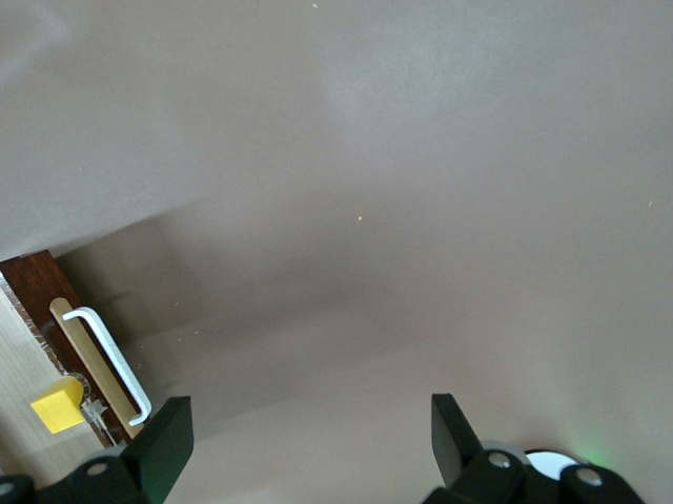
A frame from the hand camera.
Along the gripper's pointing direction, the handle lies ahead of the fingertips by 31.5 centimetres.
